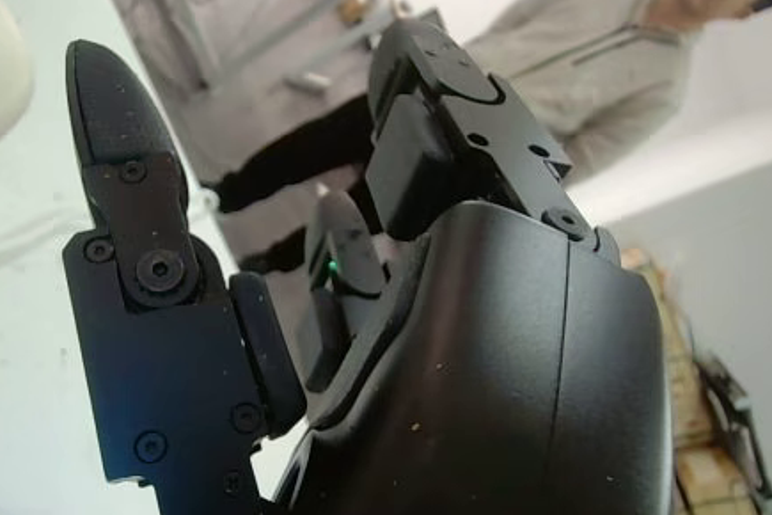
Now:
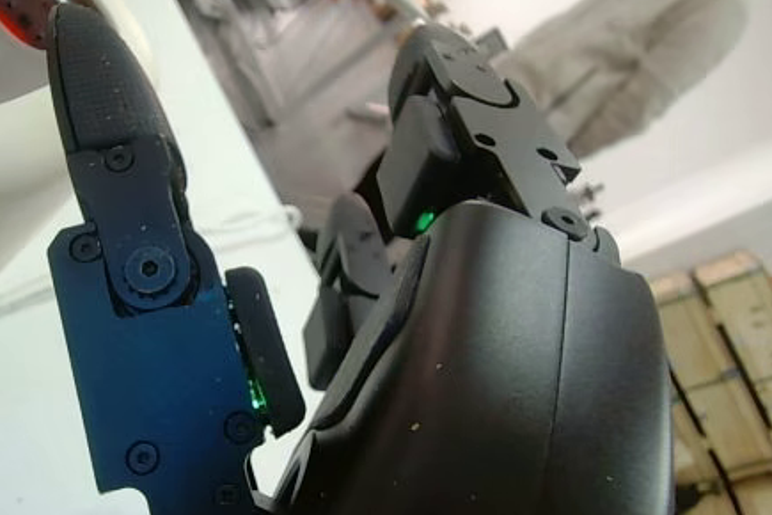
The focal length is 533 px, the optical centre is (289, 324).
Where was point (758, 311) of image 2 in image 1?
hidden
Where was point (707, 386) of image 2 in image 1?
hidden
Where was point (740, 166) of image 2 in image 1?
[644, 166]
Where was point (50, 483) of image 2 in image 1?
out of view
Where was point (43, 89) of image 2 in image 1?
out of view
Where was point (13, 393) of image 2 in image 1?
out of view
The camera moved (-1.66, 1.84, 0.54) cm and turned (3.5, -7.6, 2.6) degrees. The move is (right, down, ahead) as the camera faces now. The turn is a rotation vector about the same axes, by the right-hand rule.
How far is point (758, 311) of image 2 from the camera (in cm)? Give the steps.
Match in image 1: hidden, so can't triangulate
Depth by eye ≈ 264.7 cm
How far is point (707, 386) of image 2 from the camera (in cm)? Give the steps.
Match in image 1: hidden, so can't triangulate
Depth by eye ≈ 259.7 cm
